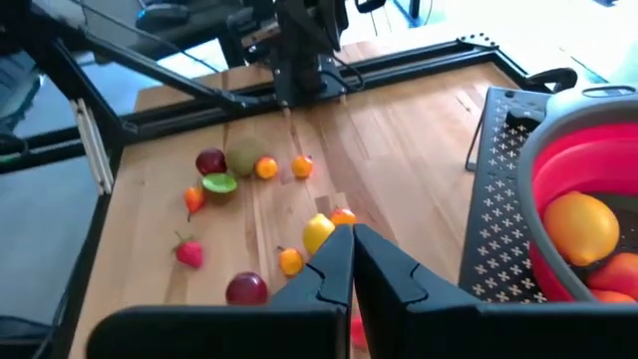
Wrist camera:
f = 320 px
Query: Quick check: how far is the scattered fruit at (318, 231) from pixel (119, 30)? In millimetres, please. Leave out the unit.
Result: 459
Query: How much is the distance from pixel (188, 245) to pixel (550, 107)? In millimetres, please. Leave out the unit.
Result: 404
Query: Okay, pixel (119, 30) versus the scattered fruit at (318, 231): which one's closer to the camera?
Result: scattered fruit at (318, 231)
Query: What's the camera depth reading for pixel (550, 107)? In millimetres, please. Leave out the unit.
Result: 229
